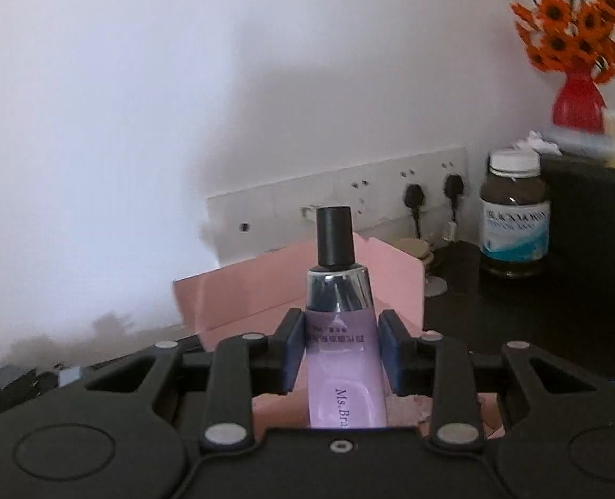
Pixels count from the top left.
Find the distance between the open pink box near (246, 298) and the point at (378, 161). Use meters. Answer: 0.295 m
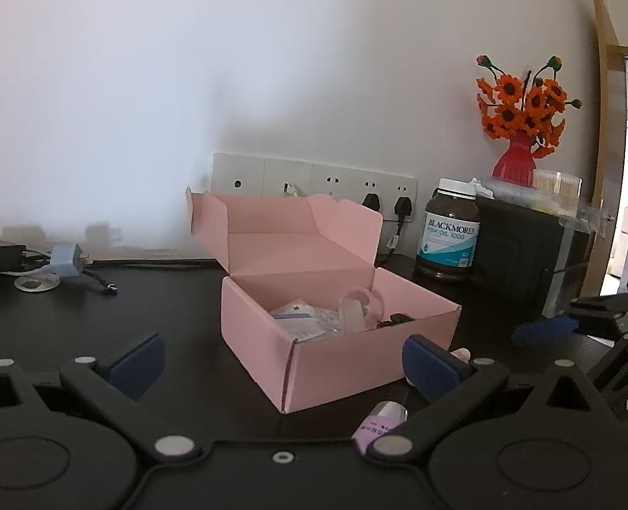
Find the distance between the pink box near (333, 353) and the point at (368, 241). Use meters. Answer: 0.202 m
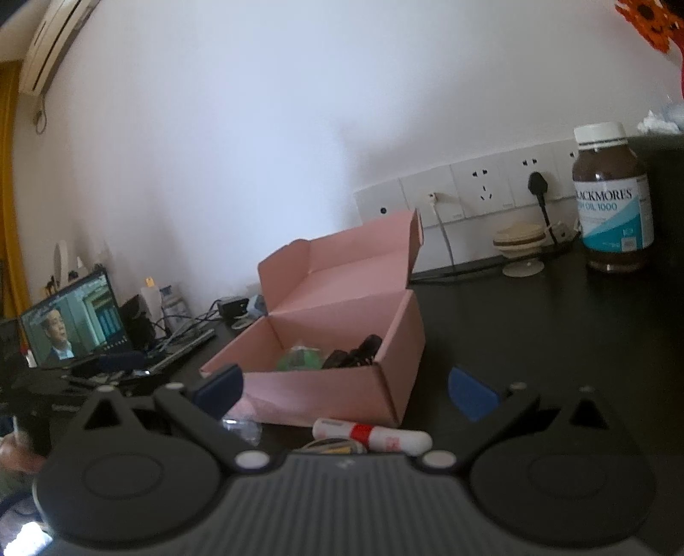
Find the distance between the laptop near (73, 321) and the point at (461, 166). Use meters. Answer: 0.949 m
